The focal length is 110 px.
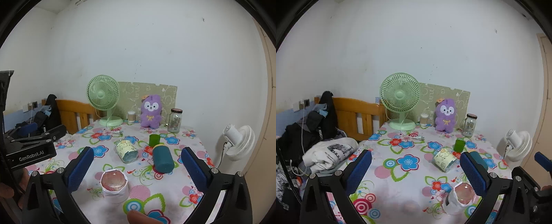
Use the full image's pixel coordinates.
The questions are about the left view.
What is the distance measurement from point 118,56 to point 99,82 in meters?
0.299

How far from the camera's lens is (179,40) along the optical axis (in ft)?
1.863

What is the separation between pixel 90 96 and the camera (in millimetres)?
599

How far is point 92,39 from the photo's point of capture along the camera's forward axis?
68.0 cm

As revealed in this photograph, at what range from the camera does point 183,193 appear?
22.6cm

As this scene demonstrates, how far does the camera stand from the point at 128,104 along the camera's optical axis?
0.783m

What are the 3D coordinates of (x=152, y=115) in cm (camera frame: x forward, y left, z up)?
(66.3, -9.4, 1.7)

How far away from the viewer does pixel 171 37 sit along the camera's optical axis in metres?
0.575

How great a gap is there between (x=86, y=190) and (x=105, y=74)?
767 mm

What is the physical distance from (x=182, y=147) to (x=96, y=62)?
0.853 m

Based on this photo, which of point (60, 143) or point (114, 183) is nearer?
point (114, 183)

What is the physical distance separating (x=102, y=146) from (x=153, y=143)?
226mm

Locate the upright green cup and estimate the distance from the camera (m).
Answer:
[154,139], 0.461 m

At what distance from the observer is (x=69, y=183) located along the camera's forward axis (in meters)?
0.056

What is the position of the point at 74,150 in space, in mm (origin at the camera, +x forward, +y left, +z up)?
(395, 275, -142)

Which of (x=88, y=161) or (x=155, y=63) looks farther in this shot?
(x=155, y=63)

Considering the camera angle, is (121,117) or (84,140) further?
(121,117)

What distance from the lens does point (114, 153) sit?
40.8 cm
